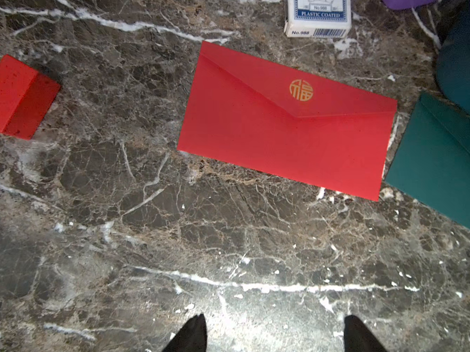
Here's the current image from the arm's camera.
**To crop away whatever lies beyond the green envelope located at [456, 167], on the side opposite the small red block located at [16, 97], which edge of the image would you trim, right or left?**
right

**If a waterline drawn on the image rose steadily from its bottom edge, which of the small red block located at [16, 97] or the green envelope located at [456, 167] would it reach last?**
the small red block

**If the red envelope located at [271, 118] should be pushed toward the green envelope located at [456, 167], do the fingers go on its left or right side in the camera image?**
left

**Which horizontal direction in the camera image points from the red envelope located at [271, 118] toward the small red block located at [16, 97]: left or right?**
left

